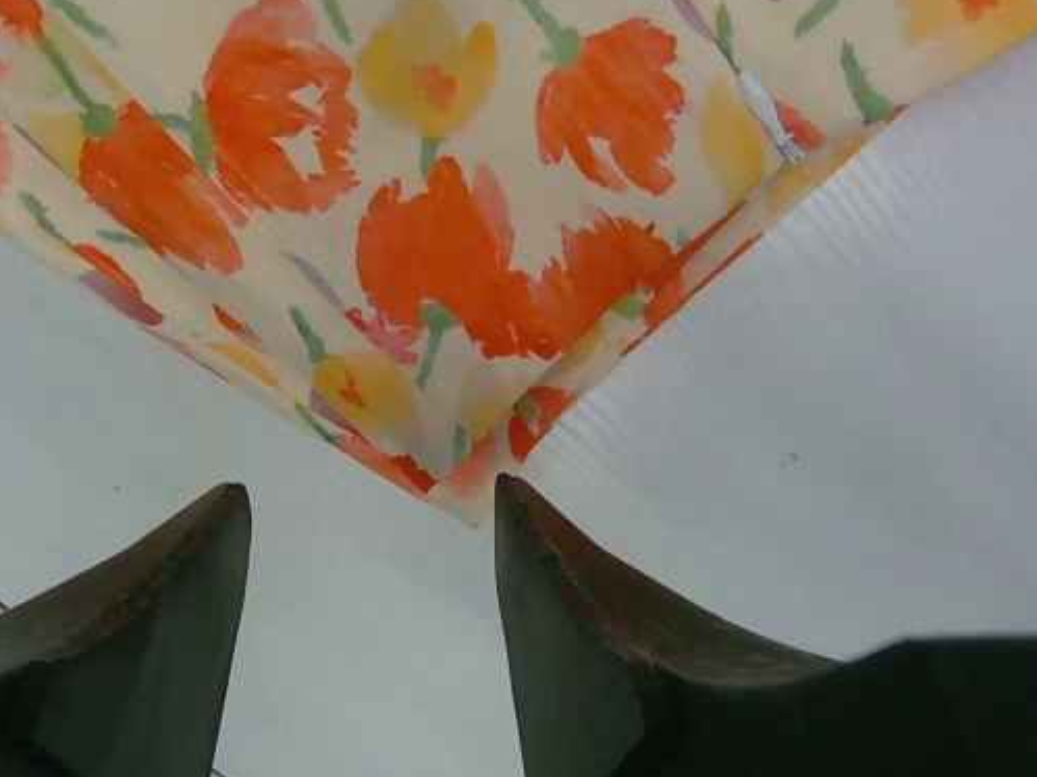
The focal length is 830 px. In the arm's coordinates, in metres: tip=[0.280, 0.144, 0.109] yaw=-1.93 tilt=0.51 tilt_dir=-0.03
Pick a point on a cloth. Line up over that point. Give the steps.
Cloth: at (397, 148)
Going straight down, the gripper lands at: (402, 423)
Offset right in the picture ≈ -0.002 m
Offset up in the picture ≈ 0.057 m
Picture right, in the arm's axes = (cos(yaw), sin(yaw)) = (cos(-1.93), sin(-1.93)) = (-0.352, -0.936)
Picture up, in the arm's axes = (-sin(yaw), cos(yaw)) = (0.936, -0.352)
Move = offset right * picture right + offset up * picture up = -0.002 * (-0.352, -0.936) + 0.057 * (0.936, -0.352) = (0.054, -0.018) m
Target = tip + move = (0.280, 0.144) + (0.054, -0.018) = (0.334, 0.126) m
Length of the move = sqrt(0.054^2 + (-0.018)^2) = 0.057 m
Already lined up (within 0.02 m)? 0.057 >= 0.02, so no
